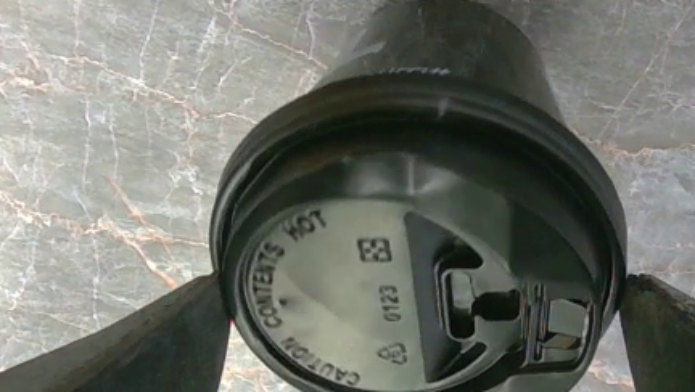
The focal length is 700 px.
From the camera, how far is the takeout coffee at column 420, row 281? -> 0.128m
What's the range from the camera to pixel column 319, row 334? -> 0.139m
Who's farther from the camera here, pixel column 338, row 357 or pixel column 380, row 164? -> pixel column 338, row 357
